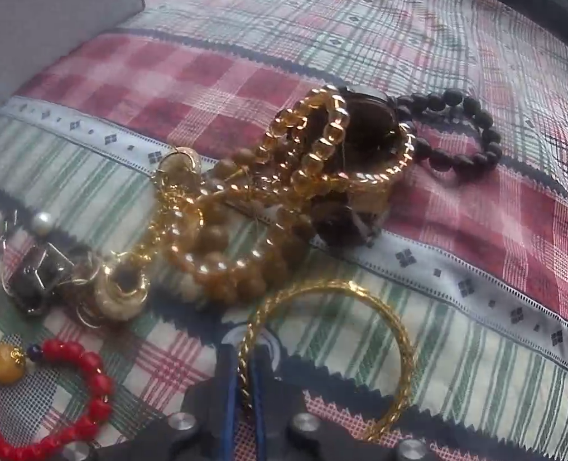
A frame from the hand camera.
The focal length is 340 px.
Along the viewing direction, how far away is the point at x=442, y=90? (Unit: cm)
About 20.4 cm.
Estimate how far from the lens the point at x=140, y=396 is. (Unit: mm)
Maybe 109 mm.
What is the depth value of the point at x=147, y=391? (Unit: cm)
Somewhere near 11.0 cm.
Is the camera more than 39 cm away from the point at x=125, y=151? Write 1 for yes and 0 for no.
0
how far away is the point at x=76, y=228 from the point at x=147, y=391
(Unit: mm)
Just about 85 mm.
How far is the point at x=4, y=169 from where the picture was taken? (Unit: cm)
Depth: 15.7 cm.
